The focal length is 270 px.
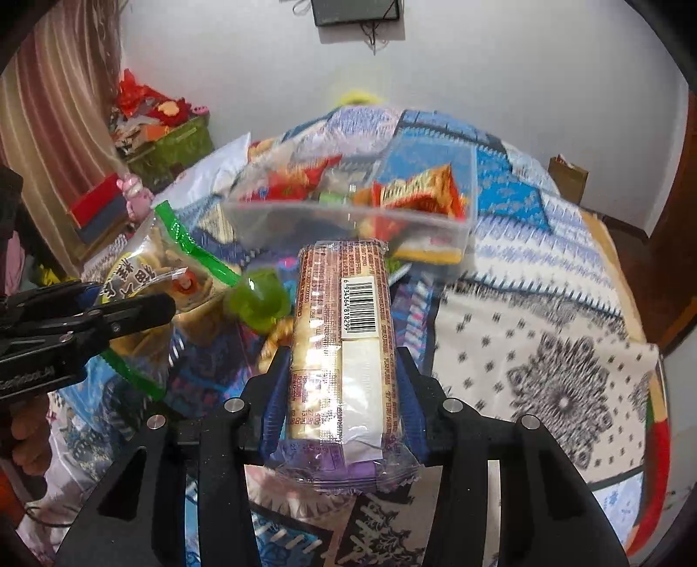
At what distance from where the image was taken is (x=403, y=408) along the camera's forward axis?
0.276 ft

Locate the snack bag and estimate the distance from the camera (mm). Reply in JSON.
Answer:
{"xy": [148, 275], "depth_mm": 121}

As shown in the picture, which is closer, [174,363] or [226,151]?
[174,363]

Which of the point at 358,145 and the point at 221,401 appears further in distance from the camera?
the point at 358,145

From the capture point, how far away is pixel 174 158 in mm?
1186

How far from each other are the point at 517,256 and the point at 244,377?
279 millimetres

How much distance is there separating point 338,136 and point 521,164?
14.39 inches

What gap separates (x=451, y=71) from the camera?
877mm

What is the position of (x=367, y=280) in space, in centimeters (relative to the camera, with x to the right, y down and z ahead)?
(1.2, -0.4, 12.1)

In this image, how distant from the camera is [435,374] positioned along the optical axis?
0.170 m

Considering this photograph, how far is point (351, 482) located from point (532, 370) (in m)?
0.144

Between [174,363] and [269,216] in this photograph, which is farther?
[269,216]

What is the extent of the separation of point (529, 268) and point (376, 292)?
20.3cm

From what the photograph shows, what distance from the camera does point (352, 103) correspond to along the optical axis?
115.3 centimetres

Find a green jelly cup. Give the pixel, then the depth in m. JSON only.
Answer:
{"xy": [259, 301], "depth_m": 0.202}

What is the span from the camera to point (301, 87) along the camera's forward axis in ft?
3.708

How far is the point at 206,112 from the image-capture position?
4.205ft

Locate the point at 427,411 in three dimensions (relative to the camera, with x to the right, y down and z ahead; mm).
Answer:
(26, 37, 73)

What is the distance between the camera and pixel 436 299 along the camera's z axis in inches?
8.43
